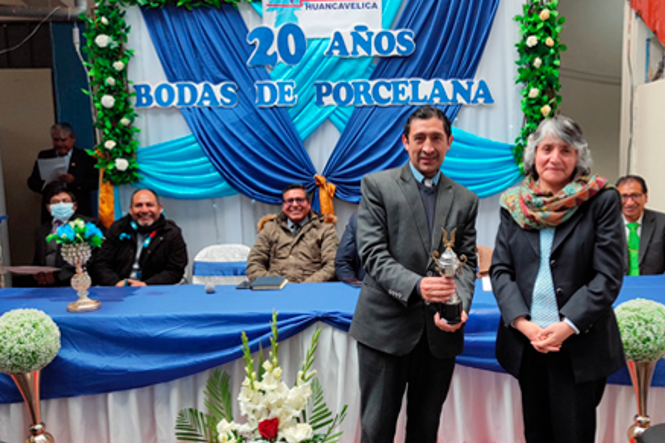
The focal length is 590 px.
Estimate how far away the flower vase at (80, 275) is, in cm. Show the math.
Opposite edges: (77, 243), (84, 311)
Actual span ≈ 31.0 cm
Apparent span = sqrt((84 - 77)^2 + (311 - 243)^2) = 68 px
Distance = focal length * actual span / apparent span = 590 * 31.0 / 68 = 269.0 cm
